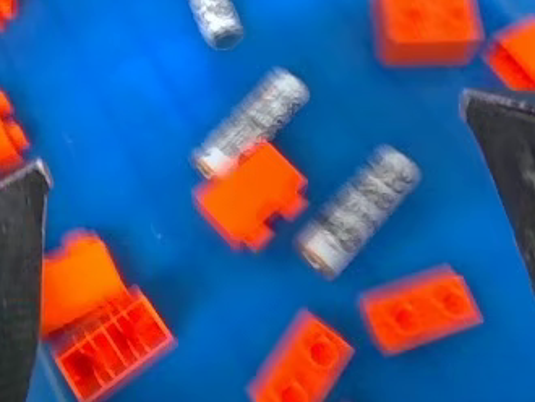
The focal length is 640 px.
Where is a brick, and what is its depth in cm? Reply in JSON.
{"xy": [248, 192], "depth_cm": 19.8}
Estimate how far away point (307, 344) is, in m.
0.178
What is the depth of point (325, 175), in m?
0.212
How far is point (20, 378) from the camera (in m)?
0.083
